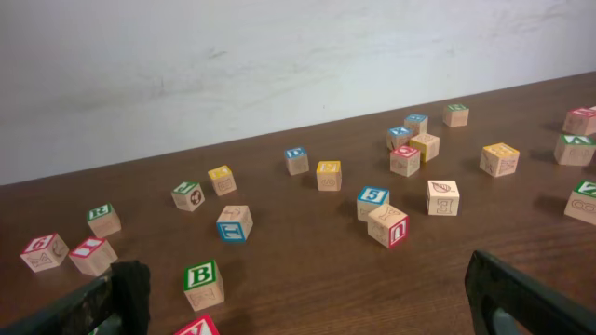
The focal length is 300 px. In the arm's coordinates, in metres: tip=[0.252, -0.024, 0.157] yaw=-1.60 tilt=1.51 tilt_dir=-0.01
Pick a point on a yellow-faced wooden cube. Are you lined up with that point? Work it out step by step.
Yellow-faced wooden cube: pixel (330, 167)
Going straight down, the gripper lands: below the picture
Offset right in the picture: about 0.022 m
Offset up in the picture: about 0.299 m
Picture right, in the arm's axes = (cos(yaw), sin(yaw)) = (cos(-1.60), sin(-1.60)) = (-0.029, -1.000)
Picture up, in the arm's axes = (-sin(yaw), cos(yaw)) = (1.000, -0.029)
Move = offset right * picture right + offset up * picture up = 0.022 * (-0.029, -1.000) + 0.299 * (1.000, -0.029) = (0.298, -0.031) m
Target = tip + move = (0.252, -0.024) + (0.298, -0.031) = (0.550, -0.055) m
Length of the move = sqrt(0.298^2 + (-0.031)^2) = 0.300 m
Lined up (within 0.02 m)? 0.300 >= 0.02, so no
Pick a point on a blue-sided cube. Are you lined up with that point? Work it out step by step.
Blue-sided cube: pixel (373, 196)
Going straight down, the gripper lands: below the picture
Offset right in the picture: about 0.067 m
Offset up in the picture: about 0.222 m
Picture right, in the arm's axes = (cos(yaw), sin(yaw)) = (cos(-1.60), sin(-1.60)) = (-0.029, -1.000)
Picture up, in the arm's axes = (-sin(yaw), cos(yaw)) = (1.000, -0.029)
Move = offset right * picture right + offset up * picture up = 0.067 * (-0.029, -1.000) + 0.222 * (1.000, -0.029) = (0.220, -0.073) m
Target = tip + move = (0.252, -0.024) + (0.220, -0.073) = (0.472, -0.097) m
Length of the move = sqrt(0.220^2 + (-0.073)^2) = 0.232 m
Lined up (within 0.02 m)? 0.232 >= 0.02, so no
